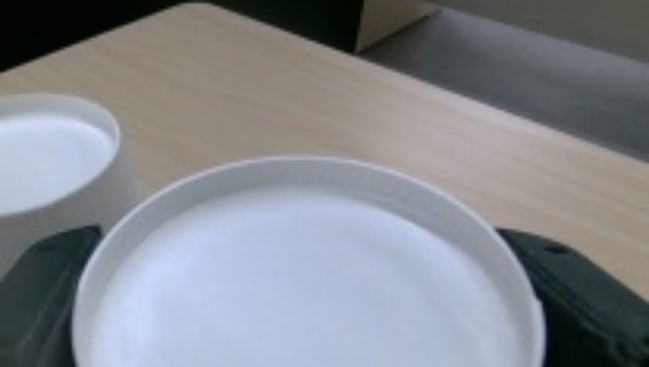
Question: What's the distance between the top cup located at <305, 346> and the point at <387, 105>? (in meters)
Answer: roughly 0.419m

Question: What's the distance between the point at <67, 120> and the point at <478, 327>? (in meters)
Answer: roughly 0.124m

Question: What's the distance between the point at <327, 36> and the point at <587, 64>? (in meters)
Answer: roughly 0.877m

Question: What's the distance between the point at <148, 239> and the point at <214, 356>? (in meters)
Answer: roughly 0.021m

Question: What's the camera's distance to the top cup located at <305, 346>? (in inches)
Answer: roughly 3.1in

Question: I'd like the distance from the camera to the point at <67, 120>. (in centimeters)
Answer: roughly 16.8cm

